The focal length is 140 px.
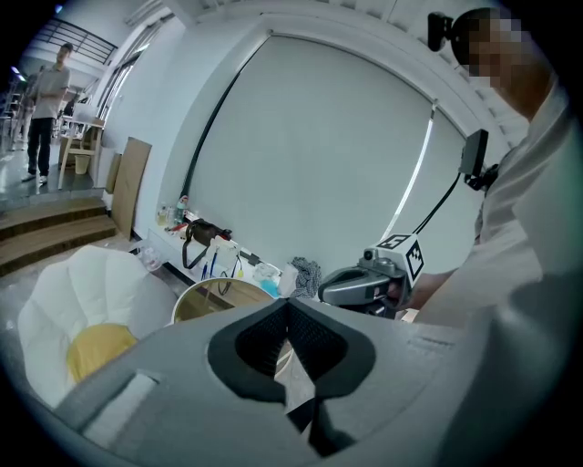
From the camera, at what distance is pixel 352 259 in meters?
1.011

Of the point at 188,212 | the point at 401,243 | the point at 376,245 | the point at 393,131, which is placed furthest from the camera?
the point at 188,212

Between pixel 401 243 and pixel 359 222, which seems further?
pixel 359 222

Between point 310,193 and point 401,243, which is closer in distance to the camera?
point 401,243

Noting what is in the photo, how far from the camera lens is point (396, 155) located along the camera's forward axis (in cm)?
82.3

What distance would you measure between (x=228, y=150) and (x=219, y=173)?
0.212 m

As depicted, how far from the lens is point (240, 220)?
1109 millimetres

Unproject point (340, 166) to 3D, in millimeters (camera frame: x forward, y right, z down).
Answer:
(913, 361, -467)

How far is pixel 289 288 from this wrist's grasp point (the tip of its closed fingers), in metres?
0.935

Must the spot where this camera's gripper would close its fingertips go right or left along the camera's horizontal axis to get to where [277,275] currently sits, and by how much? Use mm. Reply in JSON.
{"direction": "left", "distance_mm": 114}

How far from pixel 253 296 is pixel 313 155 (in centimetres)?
113.9

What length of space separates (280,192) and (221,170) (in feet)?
1.864

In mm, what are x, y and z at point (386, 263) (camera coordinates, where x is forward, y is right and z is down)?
(197, 158, 53)

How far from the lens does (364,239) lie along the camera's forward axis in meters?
0.973

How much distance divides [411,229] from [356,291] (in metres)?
1.140

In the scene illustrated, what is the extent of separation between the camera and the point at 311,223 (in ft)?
3.334

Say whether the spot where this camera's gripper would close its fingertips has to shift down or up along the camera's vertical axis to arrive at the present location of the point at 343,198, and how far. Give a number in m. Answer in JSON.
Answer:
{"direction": "up", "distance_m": 0.289}

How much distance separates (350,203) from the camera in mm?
948

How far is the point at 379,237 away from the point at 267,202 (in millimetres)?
912

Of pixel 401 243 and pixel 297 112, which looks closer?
pixel 401 243

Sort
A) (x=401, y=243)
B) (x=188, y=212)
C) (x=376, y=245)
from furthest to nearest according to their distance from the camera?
(x=188, y=212) > (x=376, y=245) > (x=401, y=243)

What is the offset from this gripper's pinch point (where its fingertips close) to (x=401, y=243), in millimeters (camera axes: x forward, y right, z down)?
(88, 181, -32)

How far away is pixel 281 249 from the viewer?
108.8 cm

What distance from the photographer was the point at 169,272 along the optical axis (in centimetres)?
102.6

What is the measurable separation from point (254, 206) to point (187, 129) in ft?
2.930

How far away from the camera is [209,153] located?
1.055 m

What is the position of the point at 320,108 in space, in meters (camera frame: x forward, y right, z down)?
(0.851, 0.232, -0.957)
